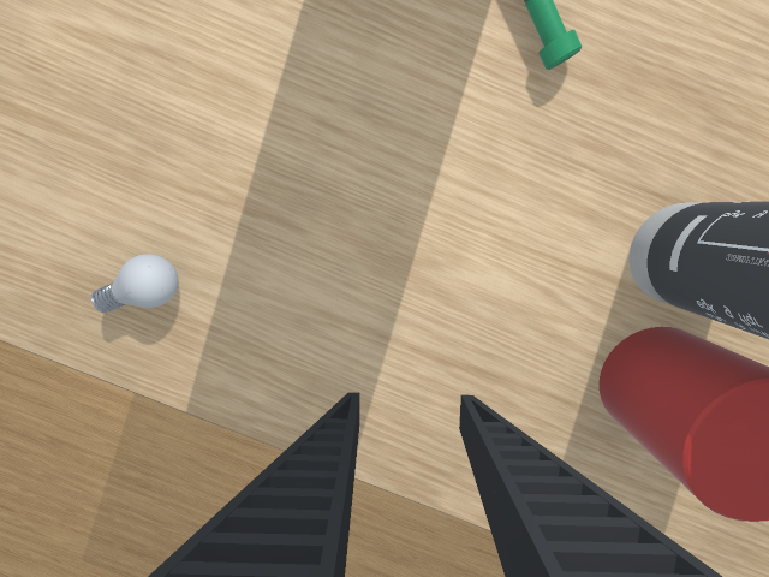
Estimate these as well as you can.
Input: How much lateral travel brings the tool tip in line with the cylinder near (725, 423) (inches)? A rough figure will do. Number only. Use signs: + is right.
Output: +4
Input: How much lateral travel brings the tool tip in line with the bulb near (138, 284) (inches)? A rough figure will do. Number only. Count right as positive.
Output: -5
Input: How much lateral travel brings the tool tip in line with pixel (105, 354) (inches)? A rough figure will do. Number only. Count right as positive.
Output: -6
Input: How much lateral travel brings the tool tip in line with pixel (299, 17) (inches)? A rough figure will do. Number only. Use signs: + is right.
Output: -2
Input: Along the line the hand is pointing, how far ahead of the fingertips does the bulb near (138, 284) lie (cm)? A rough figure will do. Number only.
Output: 6
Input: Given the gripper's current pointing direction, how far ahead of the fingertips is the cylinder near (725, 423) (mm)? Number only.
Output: 11
